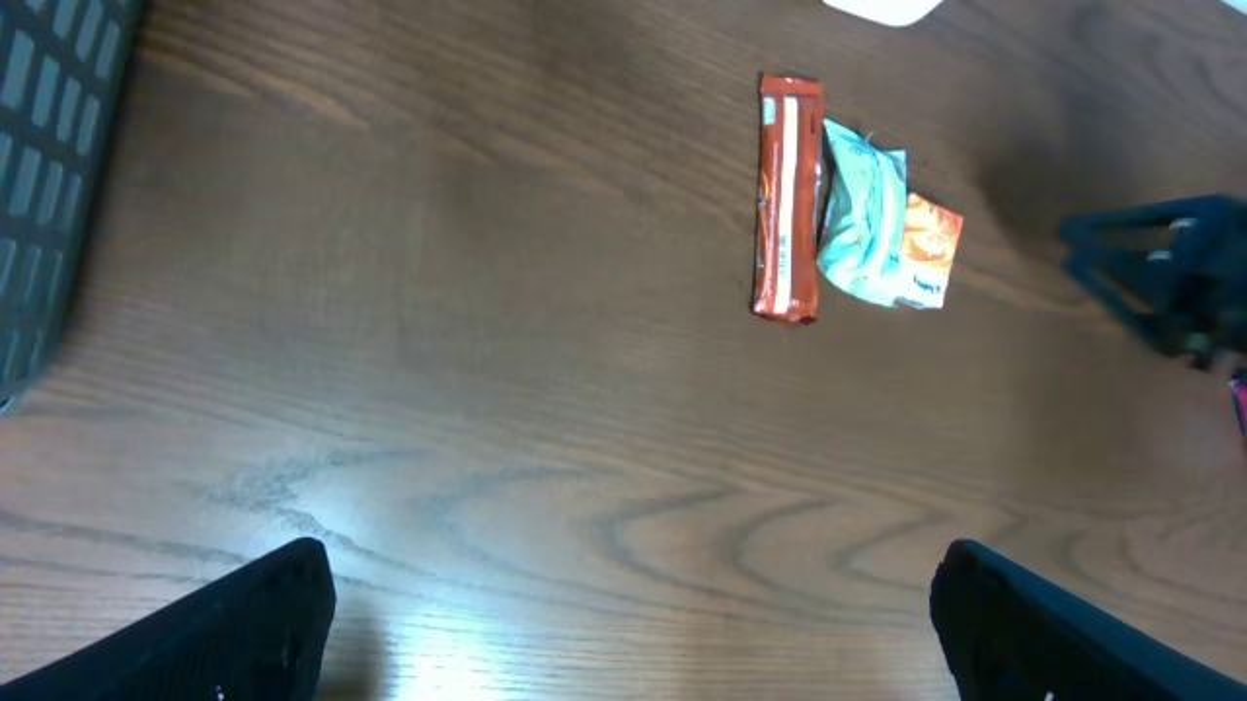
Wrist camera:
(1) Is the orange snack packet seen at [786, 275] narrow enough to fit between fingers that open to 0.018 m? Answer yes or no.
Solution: no
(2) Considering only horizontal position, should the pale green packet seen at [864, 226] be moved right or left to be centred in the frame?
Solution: left
